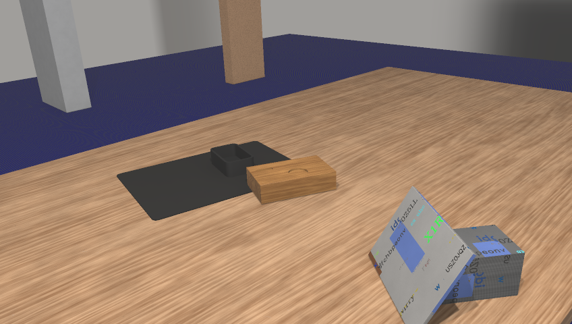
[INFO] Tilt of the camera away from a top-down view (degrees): 68
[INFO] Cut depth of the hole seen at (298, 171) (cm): 0.3
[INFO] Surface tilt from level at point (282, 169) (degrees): 0
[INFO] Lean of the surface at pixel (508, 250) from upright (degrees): 89
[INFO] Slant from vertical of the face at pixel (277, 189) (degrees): 0
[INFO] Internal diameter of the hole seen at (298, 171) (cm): 3.2
